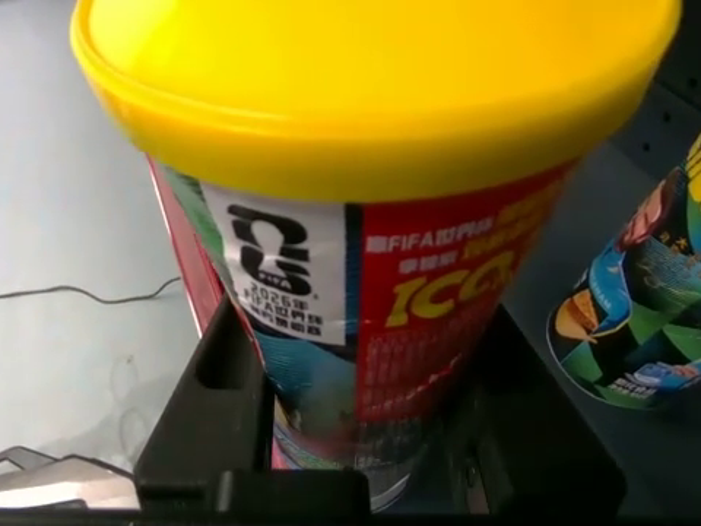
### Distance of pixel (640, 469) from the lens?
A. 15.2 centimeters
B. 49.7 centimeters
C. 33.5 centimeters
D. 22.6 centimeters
D

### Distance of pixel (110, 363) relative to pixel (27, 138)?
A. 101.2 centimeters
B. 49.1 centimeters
A

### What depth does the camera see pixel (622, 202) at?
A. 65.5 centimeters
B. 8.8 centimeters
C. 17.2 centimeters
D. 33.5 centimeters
D

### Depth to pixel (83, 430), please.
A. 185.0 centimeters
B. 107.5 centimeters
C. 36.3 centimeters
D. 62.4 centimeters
B

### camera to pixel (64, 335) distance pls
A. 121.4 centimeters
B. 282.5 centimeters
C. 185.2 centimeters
A

